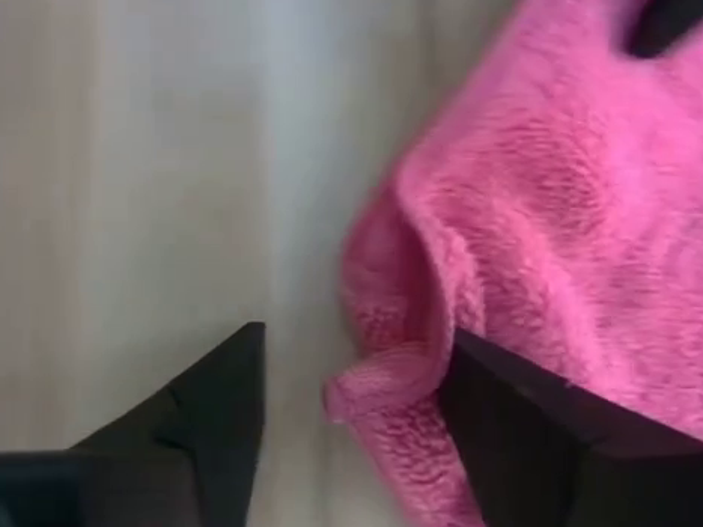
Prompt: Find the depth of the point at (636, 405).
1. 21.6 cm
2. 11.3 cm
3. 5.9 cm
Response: 2. 11.3 cm

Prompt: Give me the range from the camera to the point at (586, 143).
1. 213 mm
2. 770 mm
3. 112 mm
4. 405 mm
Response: 3. 112 mm

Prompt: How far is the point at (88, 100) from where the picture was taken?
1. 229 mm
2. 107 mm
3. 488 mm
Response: 2. 107 mm

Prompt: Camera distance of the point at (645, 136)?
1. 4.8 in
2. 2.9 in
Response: 1. 4.8 in

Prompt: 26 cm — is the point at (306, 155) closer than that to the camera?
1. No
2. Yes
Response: 2. Yes

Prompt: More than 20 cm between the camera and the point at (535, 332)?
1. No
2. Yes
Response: 1. No

